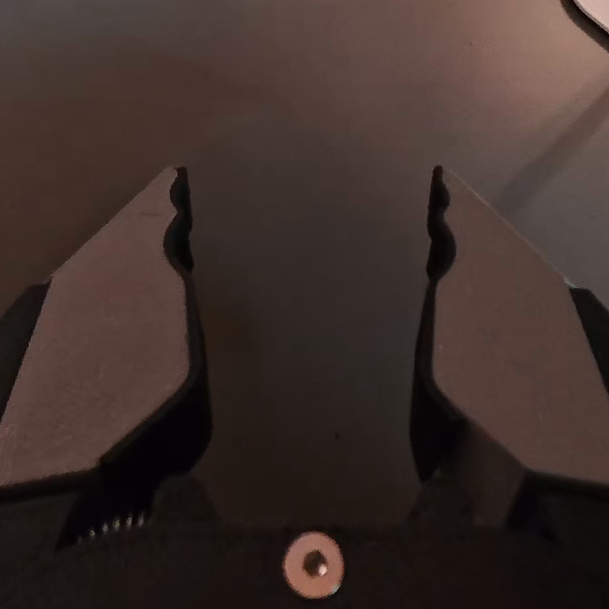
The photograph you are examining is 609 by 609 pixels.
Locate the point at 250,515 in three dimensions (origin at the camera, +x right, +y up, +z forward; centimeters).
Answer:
(-1.5, -5.6, 15.5)

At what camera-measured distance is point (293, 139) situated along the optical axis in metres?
0.184

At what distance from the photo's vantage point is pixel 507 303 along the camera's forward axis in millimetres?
88

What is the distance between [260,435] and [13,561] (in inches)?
4.01

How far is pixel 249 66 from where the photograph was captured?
0.191 m

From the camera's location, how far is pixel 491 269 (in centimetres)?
9.5

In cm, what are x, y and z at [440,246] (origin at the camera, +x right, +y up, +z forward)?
(2.9, 1.4, 10.8)

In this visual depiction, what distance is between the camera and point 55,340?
0.082 metres

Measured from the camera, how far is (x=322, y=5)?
0.655 feet

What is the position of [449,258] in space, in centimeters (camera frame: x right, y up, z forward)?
(2.9, 1.0, 10.0)

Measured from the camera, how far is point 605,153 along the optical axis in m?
0.185

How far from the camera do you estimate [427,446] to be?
8.1cm

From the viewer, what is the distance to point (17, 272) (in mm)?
169
